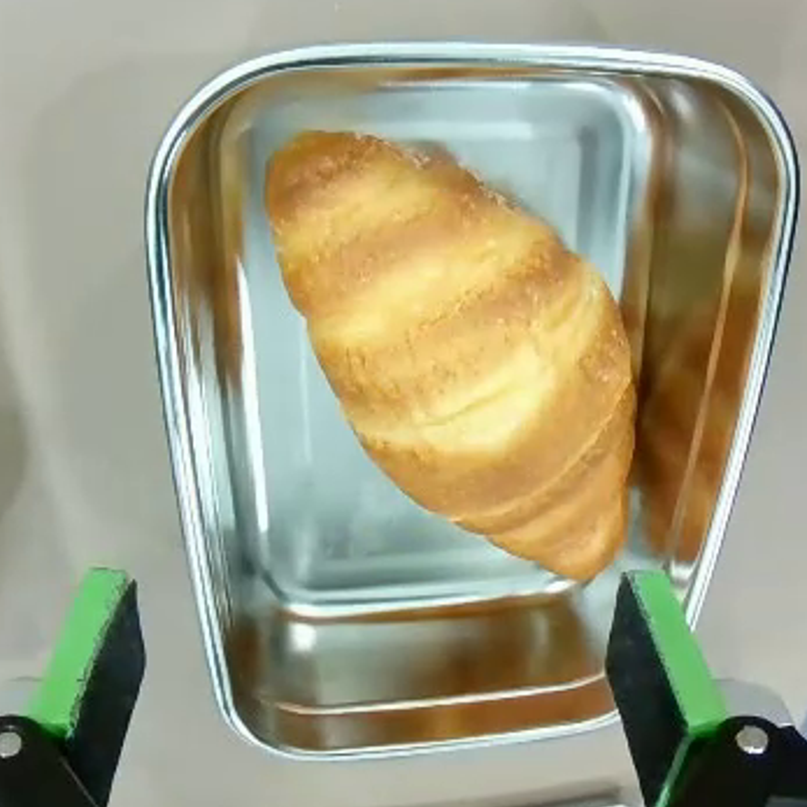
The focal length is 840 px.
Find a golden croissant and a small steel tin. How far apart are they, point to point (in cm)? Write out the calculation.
Golden croissant: at (454, 338), depth: about 17.3 cm
Small steel tin: at (187, 361), depth: about 16.6 cm
Difference in the image plane: about 5.4 cm
Depth difference = 17.3 - 16.6 = 0.7 cm
Total distance = sqrt(difference in the image plane^2 + depth difference^2) = sqrt(5.4^2 + 0.7^2) = 5.4 cm
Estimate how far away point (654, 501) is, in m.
0.222
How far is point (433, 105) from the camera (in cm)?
19.3
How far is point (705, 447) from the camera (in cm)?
19.5
